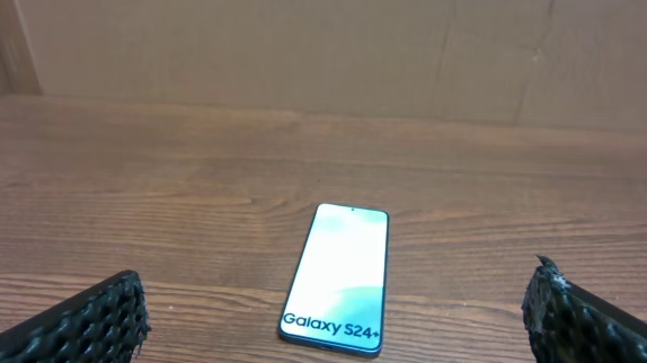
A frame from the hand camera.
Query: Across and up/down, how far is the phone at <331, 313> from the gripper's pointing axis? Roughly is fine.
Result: right by 1 cm and down by 15 cm
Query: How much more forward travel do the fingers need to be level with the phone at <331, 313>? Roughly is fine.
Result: 12 cm
